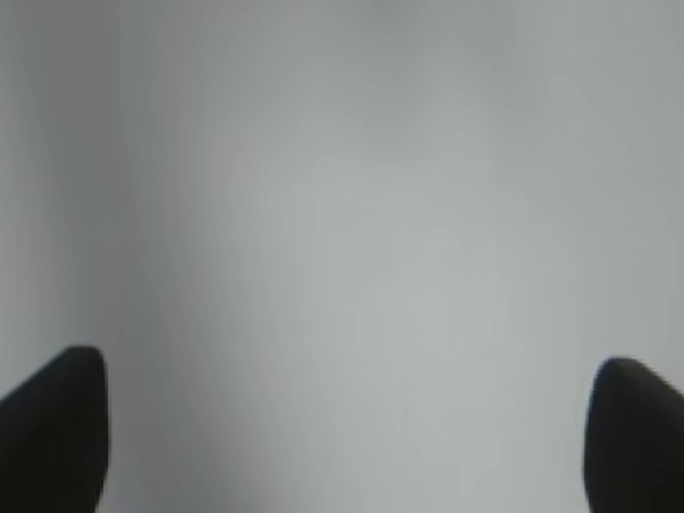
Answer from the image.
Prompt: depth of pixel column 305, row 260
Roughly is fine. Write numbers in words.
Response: Twenty-eight centimetres

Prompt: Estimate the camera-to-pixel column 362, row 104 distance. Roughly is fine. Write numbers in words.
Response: Twenty-seven centimetres

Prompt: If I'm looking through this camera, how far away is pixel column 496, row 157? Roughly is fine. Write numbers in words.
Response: Twenty-seven centimetres

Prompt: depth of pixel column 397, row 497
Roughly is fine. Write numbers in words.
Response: Thirty centimetres

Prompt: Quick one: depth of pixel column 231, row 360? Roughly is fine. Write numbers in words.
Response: Twenty-eight centimetres

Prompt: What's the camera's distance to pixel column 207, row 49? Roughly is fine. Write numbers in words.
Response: Twenty-six centimetres

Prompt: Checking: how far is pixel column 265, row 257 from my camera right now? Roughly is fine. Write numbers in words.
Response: Twenty-eight centimetres

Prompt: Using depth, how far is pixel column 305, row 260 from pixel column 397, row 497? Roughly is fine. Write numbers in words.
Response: Nine centimetres

